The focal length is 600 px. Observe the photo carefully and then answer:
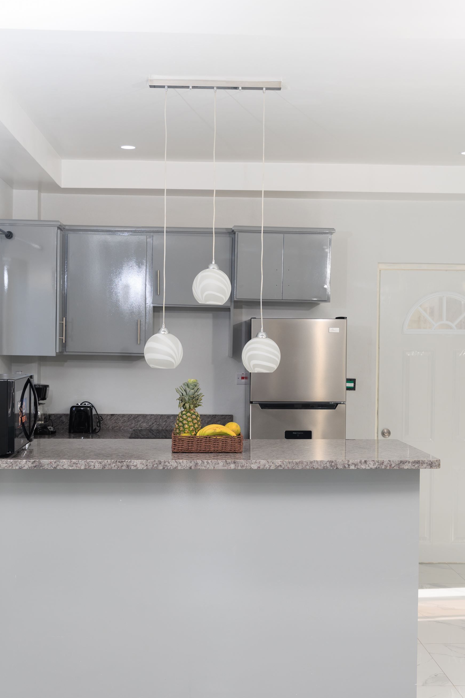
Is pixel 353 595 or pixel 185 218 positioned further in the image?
pixel 185 218

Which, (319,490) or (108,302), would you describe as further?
(108,302)

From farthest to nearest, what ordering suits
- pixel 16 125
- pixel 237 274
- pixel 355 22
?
pixel 237 274 > pixel 16 125 > pixel 355 22

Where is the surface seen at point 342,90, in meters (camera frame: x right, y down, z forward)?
(0.54, -1.26, 2.94)

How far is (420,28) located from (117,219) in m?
2.59

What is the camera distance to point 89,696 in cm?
246

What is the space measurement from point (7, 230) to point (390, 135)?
8.12ft

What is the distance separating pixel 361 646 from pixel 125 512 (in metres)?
1.13

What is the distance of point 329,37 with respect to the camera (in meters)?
2.41

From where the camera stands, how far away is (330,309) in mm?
4453

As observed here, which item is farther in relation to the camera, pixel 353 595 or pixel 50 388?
pixel 50 388

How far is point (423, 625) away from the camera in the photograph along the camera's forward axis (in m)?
3.39

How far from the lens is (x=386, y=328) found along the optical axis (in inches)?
176

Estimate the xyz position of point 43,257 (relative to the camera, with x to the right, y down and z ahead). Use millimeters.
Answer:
(-1242, -601, 3958)

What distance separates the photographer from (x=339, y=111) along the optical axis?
3208 millimetres

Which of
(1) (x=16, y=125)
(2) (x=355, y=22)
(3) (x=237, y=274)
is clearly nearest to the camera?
(2) (x=355, y=22)

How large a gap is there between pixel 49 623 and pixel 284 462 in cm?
118

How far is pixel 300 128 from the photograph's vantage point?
11.4 feet

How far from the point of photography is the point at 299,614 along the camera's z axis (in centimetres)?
251

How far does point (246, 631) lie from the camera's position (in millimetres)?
2504

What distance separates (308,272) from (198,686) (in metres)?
2.56

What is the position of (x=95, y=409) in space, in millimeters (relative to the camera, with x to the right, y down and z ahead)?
(-996, 437, 4372)

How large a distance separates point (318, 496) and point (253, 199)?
8.39 ft
